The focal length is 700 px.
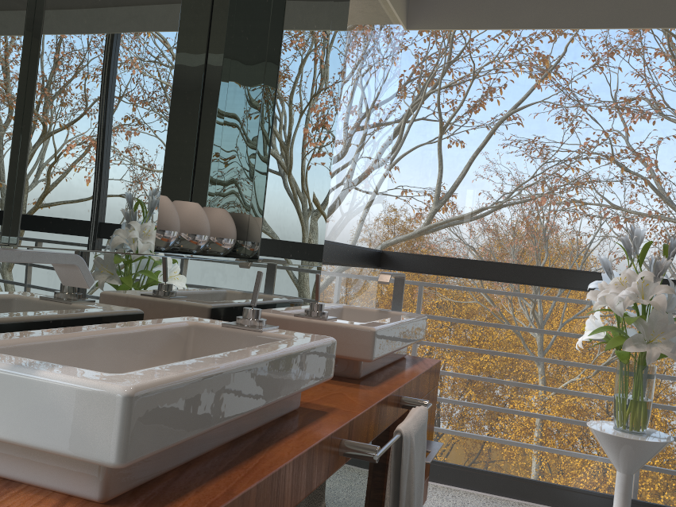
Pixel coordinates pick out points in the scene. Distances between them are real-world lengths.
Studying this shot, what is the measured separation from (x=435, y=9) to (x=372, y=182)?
1.74 m

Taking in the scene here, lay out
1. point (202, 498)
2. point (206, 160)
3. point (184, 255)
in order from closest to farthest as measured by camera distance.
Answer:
point (202, 498) → point (184, 255) → point (206, 160)

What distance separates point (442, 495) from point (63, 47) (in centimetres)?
270

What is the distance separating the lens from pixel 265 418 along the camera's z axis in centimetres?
124

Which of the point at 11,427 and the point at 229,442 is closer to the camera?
the point at 11,427

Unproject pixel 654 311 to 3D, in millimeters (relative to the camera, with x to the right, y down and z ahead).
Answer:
(1155, 213, 2622)

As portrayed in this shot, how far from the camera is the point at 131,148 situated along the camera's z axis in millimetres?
1345

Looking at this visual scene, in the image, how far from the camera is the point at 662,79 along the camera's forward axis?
5076mm

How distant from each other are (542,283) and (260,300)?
1703 millimetres

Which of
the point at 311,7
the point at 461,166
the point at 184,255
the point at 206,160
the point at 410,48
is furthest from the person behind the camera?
the point at 410,48

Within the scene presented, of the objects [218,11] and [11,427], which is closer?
[11,427]

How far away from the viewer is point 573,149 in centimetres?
523

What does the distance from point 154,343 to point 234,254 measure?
72 centimetres

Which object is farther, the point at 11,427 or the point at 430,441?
the point at 430,441

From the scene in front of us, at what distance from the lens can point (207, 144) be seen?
2045 mm

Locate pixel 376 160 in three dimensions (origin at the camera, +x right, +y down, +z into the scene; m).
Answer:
(0.75, -1.84, 13.91)

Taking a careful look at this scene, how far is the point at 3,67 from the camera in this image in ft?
3.42

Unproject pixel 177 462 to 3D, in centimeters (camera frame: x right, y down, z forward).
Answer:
(-22, 28, 95)

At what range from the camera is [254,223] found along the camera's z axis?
1.99 meters

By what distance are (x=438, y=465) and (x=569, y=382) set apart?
3225 centimetres

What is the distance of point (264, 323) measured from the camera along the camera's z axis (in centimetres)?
144

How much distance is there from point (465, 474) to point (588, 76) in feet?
11.1

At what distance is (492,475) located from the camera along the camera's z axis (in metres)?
3.33
